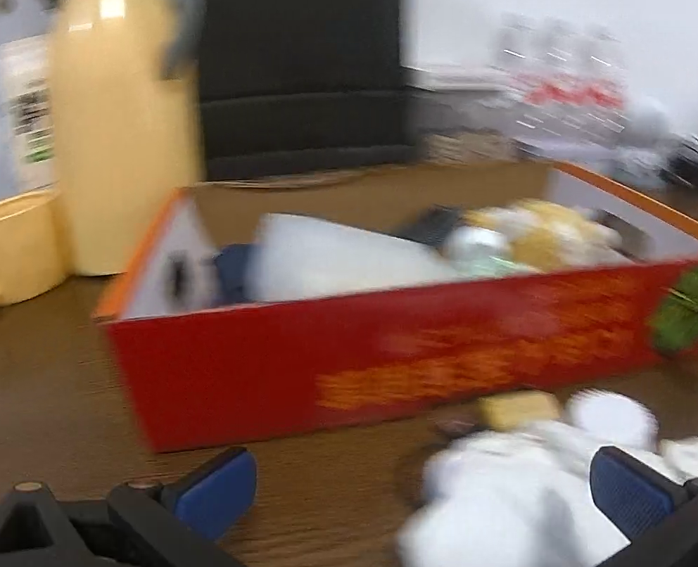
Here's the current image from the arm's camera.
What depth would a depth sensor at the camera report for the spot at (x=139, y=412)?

Around 21.2 centimeters.

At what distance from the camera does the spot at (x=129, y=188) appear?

Around 40.7 centimeters.

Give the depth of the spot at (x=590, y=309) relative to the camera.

Around 22.6 centimeters.

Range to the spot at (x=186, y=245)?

Around 35.2 centimeters.

